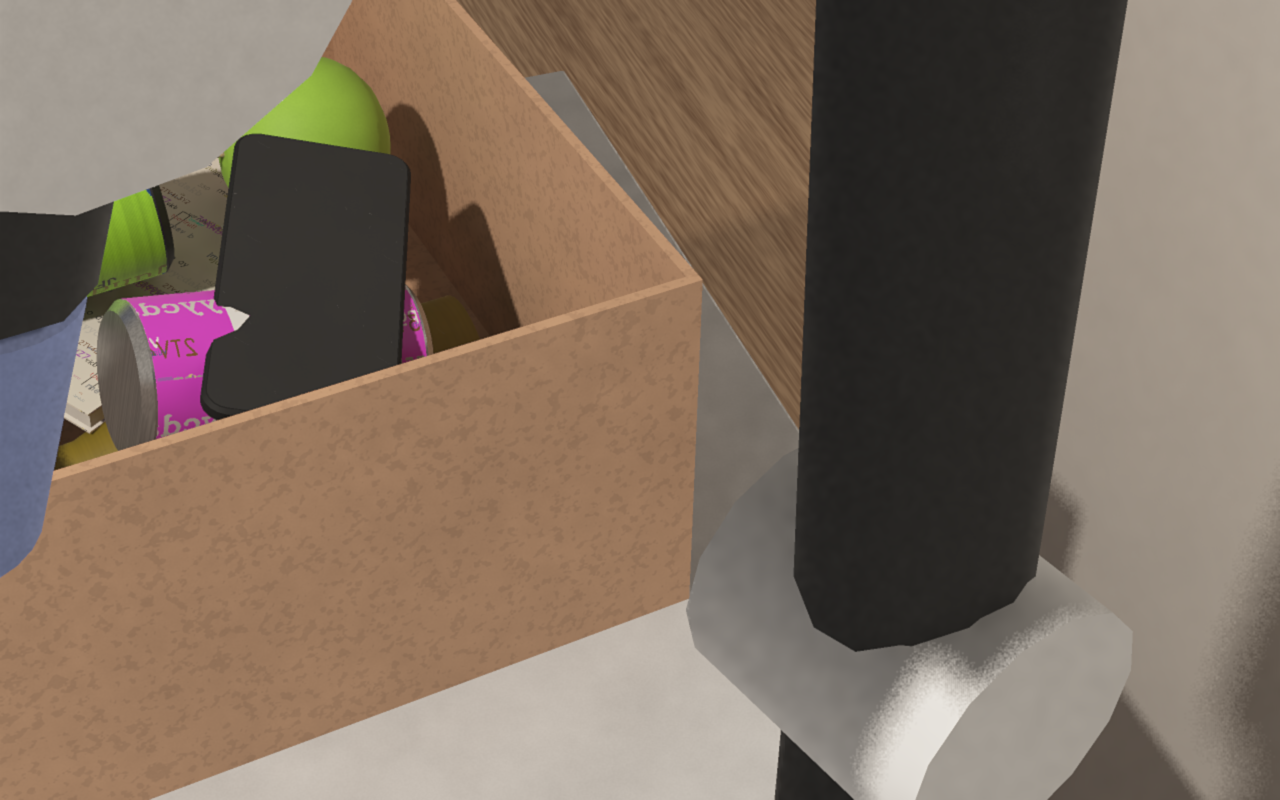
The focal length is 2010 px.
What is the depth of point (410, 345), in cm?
81.1
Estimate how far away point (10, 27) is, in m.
0.243
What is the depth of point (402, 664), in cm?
78.9
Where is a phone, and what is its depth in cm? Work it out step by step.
Position in the image: (307, 271)
Opposite edges: (217, 274), (404, 299)
Span in pixels = sqrt((404 - 217)**2 + (299 - 274)**2) = 189 px
True span ~ 7.5 cm
Depth = focal length * true span / span in pixels = 2010 * 7.5 / 189 = 79.8 cm
